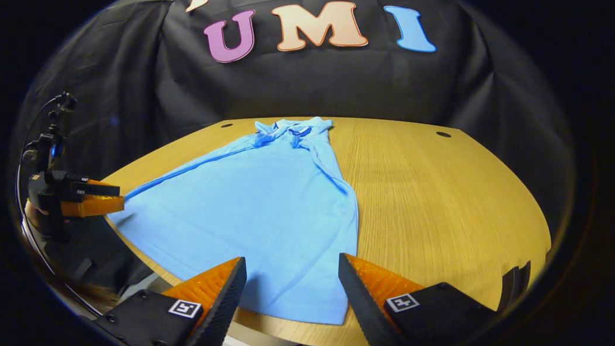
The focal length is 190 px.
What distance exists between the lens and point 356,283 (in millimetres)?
98

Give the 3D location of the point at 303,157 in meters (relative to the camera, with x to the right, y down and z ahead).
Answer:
(-0.008, -0.033, 0.368)

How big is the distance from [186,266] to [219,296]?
0.103m

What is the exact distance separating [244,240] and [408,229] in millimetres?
182

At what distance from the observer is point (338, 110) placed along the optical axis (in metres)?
0.725

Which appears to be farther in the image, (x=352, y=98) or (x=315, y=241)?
(x=352, y=98)

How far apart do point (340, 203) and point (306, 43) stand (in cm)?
72.4

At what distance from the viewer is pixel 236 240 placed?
7.14 inches

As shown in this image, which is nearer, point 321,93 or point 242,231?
point 242,231

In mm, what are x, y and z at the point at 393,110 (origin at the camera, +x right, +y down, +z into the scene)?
(351, -283, 663)

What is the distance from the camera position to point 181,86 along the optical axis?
2.457 ft

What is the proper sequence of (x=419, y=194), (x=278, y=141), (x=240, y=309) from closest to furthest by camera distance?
1. (x=240, y=309)
2. (x=419, y=194)
3. (x=278, y=141)

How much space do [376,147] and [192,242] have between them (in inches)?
15.51

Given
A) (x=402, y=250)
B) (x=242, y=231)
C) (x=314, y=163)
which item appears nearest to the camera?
(x=402, y=250)

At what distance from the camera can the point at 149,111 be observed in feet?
2.471

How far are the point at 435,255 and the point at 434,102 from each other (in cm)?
72.3

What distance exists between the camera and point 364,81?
2.057 feet

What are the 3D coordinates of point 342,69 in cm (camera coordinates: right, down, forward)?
(14.7, -45.5, 62.1)

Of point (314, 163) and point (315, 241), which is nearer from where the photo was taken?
point (315, 241)

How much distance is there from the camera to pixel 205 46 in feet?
1.979

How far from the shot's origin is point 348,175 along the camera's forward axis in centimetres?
29.5

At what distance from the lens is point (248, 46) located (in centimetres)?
60.0

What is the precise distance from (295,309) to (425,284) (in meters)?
0.116
